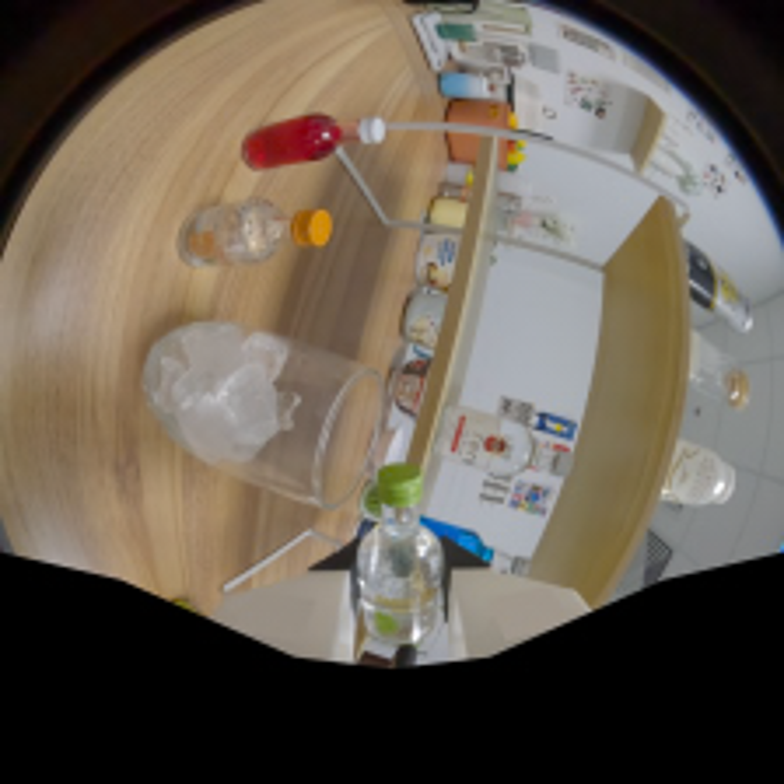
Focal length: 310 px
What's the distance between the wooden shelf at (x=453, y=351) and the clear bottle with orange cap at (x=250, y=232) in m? 0.127 m
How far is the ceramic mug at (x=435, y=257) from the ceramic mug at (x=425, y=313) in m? 0.118 m
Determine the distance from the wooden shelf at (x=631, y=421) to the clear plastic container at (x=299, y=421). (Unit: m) 0.251 m
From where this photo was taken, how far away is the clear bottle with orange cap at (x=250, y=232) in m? 0.117 m
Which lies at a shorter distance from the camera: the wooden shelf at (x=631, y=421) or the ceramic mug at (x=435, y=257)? The wooden shelf
